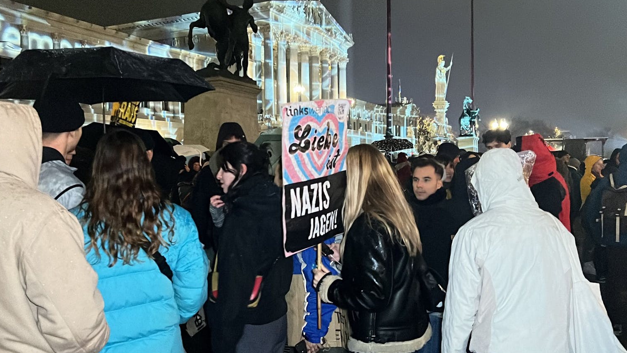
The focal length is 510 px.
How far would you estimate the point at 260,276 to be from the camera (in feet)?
9.26

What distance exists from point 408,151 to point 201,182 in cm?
6171

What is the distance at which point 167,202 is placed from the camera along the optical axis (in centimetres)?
249

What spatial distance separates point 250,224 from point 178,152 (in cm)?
471

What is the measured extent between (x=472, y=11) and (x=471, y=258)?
35619 mm

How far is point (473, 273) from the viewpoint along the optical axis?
2628mm

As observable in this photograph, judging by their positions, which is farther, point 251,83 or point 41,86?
point 251,83

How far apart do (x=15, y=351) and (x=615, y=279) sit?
5.53 m

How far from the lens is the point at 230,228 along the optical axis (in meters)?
2.73

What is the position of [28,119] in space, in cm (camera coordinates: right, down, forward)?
(-98, -20, 174)

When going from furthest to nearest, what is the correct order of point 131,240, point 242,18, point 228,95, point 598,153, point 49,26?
point 49,26
point 598,153
point 242,18
point 228,95
point 131,240

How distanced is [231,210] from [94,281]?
1.12m

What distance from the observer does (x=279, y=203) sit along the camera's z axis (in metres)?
2.94

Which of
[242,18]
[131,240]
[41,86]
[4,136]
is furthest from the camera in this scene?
[242,18]

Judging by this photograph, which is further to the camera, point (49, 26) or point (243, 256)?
point (49, 26)

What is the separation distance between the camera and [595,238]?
17.8 ft

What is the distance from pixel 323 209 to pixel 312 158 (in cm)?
33

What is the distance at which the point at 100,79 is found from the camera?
4.44 meters

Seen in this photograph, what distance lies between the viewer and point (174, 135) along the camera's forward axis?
40.5 meters

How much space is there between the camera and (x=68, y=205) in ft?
8.52

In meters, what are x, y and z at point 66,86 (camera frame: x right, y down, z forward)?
(-2.13, -0.78, 4.39)

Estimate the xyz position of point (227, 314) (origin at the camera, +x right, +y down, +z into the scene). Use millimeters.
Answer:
(-447, 715, 2647)

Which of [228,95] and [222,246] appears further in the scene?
[228,95]
